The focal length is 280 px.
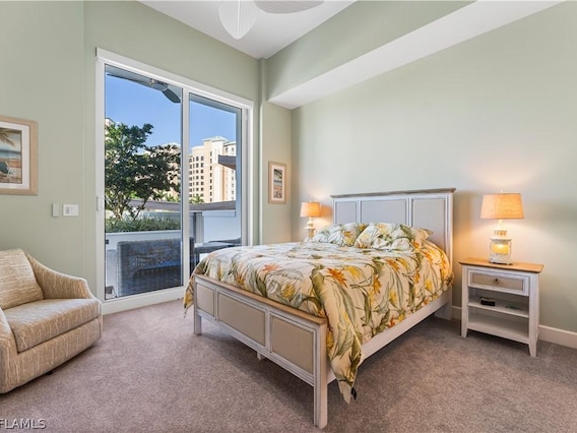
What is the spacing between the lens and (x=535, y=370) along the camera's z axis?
6.56 ft

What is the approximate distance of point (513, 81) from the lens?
8.66 ft

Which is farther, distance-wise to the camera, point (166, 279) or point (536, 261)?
point (166, 279)

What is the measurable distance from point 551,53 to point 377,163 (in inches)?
74.6

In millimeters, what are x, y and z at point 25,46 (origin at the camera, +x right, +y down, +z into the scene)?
(-2437, -1583, 2710)

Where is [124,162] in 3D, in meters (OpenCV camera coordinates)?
(-2.00, -0.66, 3.52)

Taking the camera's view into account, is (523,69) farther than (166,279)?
No

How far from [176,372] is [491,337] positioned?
8.93ft

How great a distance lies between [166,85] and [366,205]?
3.12 meters

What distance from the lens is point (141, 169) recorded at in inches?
144

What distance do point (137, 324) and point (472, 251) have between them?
3.59 m

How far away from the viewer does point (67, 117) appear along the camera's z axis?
9.66 feet

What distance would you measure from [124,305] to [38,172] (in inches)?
65.3

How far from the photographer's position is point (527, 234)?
8.44 ft

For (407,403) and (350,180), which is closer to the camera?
(407,403)

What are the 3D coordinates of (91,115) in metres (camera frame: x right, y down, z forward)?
(-2.13, -1.10, 3.14)

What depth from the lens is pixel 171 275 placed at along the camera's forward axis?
12.8 feet

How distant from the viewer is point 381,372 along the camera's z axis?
202 centimetres

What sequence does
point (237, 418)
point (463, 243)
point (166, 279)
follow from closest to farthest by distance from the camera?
point (237, 418)
point (463, 243)
point (166, 279)

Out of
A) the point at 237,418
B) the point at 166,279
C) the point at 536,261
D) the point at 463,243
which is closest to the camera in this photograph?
the point at 237,418

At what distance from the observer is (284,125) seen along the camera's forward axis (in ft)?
16.3

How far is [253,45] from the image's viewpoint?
167 inches

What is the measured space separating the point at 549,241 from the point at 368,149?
2190 mm
